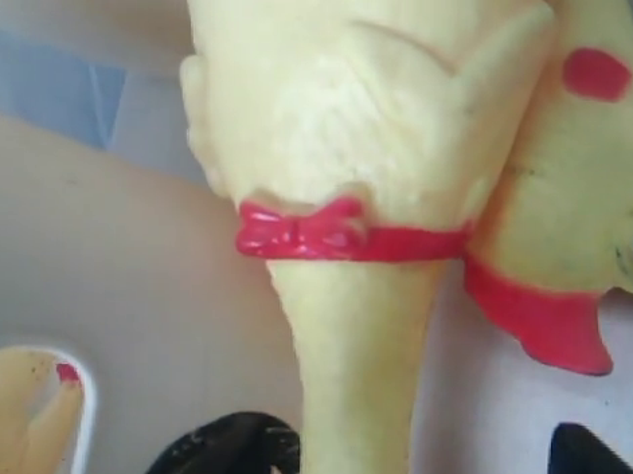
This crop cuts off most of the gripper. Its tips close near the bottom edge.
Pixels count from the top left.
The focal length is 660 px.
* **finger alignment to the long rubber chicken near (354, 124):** left by 1.1 centimetres, up by 5.8 centimetres
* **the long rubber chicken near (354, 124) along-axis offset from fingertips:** 2.6 centimetres
